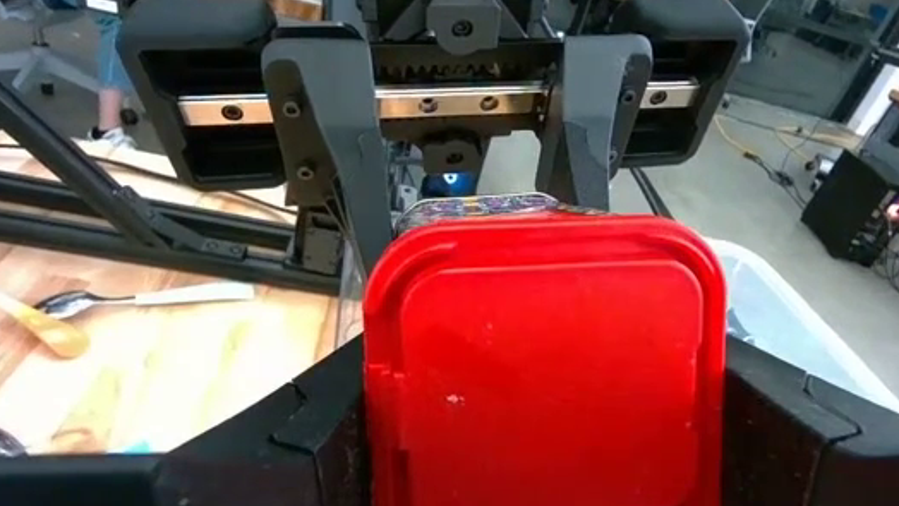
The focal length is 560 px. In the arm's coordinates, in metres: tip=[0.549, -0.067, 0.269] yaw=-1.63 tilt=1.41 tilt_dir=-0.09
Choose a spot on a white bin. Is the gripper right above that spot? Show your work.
White bin: at (772, 316)
Where the gripper would land: below the picture
Error right in the picture ≈ 0.253 m
Error up in the picture ≈ 0.269 m
Picture right, in the arm's axes = (cos(yaw), sin(yaw)) = (cos(-1.63), sin(-1.63)) = (-0.059, -0.998)
Picture up, in the arm's axes = (-sin(yaw), cos(yaw)) = (0.998, -0.059)
Move = error right * picture right + error up * picture up = 0.253 * (-0.059, -0.998) + 0.269 * (0.998, -0.059) = (0.254, -0.268) m
Target = tip + move = (0.549, -0.067) + (0.254, -0.268) = (0.803, -0.335) m
Length of the move = sqrt(0.254^2 + (-0.268)^2) = 0.369 m
Lined up (within 0.02 m)? 0.369 >= 0.02, so no
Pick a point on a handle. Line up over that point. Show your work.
Handle: at (227, 290)
Where the gripper would land: below the picture
Error right in the picture ≈ -0.182 m
Error up in the picture ≈ 0.303 m
Picture right, in the arm's axes = (cos(yaw), sin(yaw)) = (cos(-1.63), sin(-1.63)) = (-0.059, -0.998)
Picture up, in the arm's axes = (-sin(yaw), cos(yaw)) = (0.998, -0.059)
Move = error right * picture right + error up * picture up = -0.182 * (-0.059, -0.998) + 0.303 * (0.998, -0.059) = (0.313, 0.164) m
Target = tip + move = (0.549, -0.067) + (0.313, 0.164) = (0.862, 0.097) m
Length of the move = sqrt(0.313^2 + 0.164^2) = 0.353 m
Lined up already (within 0.02 m)? 0.353 >= 0.02, so no
